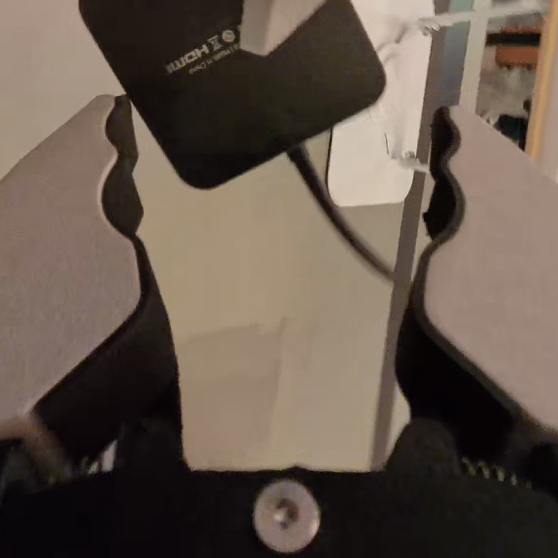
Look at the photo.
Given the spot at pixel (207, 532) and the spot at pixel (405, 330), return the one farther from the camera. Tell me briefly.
The spot at pixel (405, 330), I'd say.

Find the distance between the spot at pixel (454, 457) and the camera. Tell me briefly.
The spot at pixel (454, 457) sits about 2.5 inches away.

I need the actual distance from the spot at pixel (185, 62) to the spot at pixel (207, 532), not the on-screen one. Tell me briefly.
roughly 4.2 inches

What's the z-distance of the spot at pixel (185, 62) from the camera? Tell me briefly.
Somewhere near 5.0 inches.

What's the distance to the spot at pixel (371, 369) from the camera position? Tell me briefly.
23.7 inches, roughly.

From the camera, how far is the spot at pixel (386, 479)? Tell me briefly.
I'd say 2.3 inches.

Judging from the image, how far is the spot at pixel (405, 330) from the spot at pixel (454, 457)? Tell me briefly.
Straight line: 0.8 inches.

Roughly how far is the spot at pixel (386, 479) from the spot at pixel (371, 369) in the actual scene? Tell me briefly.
It comes to 21.8 inches.

